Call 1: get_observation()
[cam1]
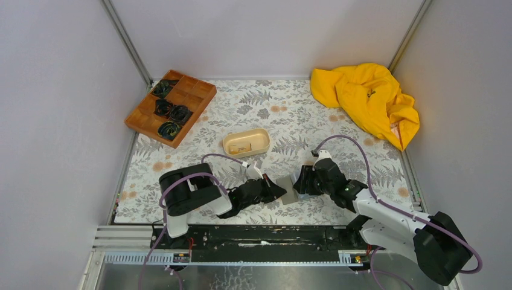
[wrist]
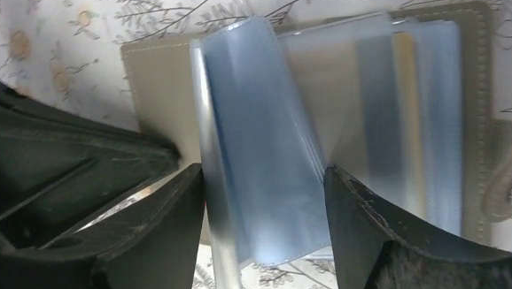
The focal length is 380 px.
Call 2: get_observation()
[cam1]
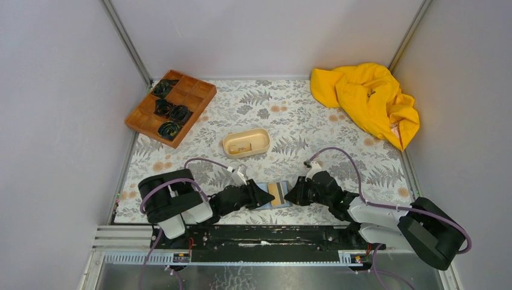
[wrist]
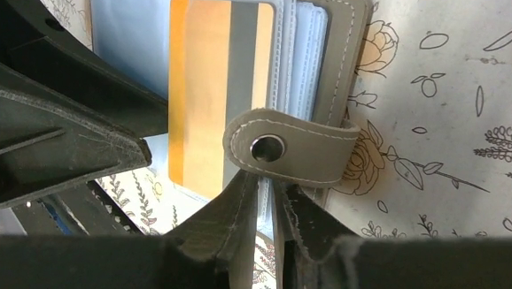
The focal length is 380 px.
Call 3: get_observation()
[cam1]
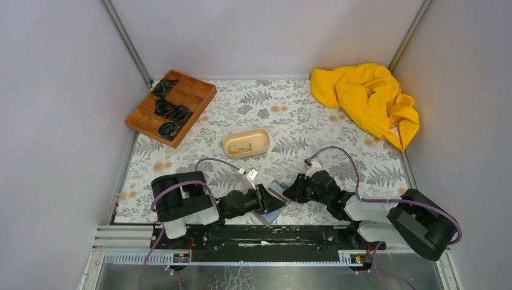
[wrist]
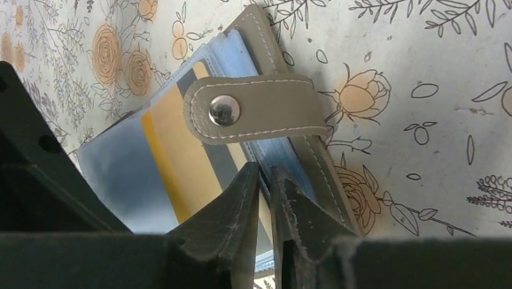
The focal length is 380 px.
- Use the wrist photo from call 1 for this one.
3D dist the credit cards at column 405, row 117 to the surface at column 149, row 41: 13 cm
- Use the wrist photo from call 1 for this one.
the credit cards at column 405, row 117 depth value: 14 cm
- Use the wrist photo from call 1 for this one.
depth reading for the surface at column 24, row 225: 18 cm
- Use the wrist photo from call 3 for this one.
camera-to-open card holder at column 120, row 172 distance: 22 cm
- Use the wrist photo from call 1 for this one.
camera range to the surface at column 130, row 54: 20 cm
